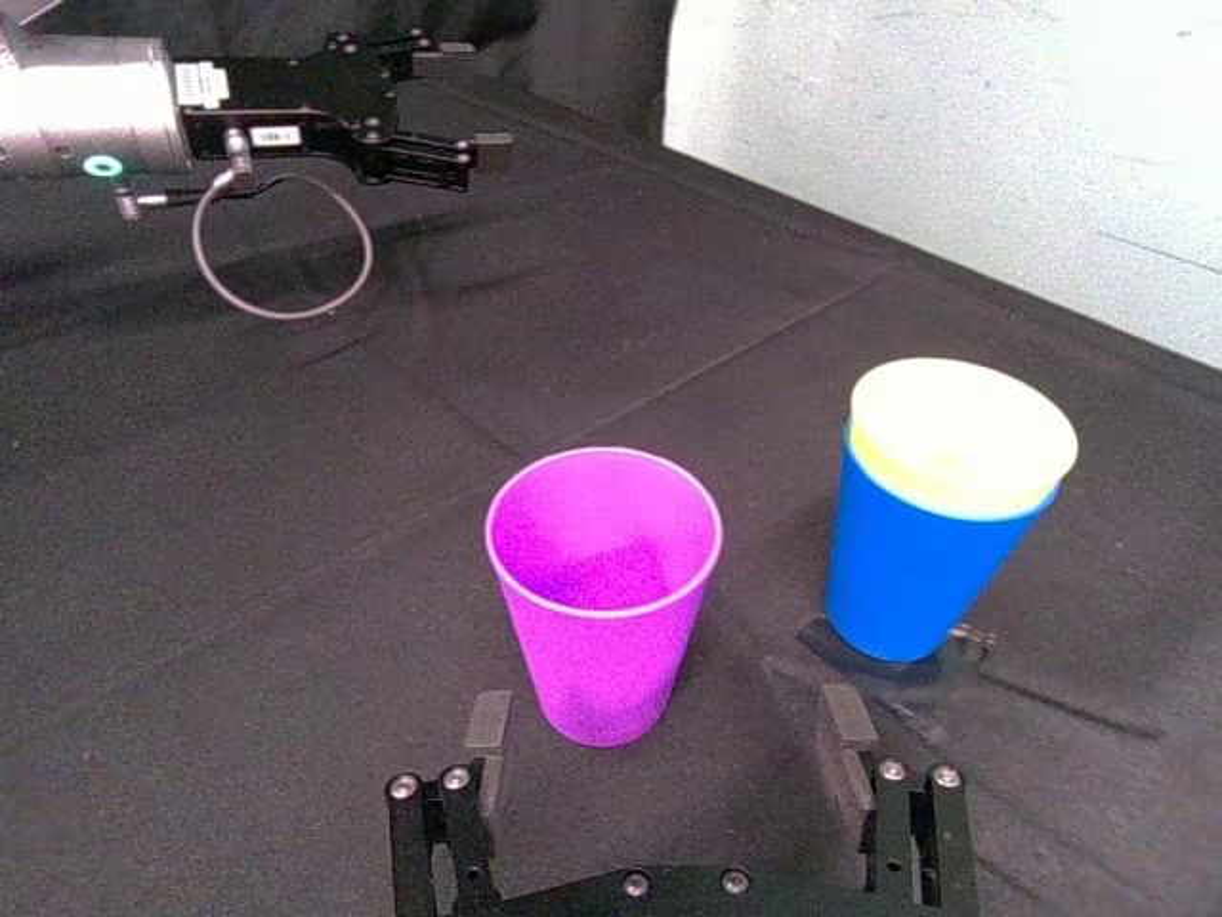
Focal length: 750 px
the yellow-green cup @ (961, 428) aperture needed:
57 mm.
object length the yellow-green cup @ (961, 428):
102 mm.
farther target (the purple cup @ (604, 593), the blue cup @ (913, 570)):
The purple cup.
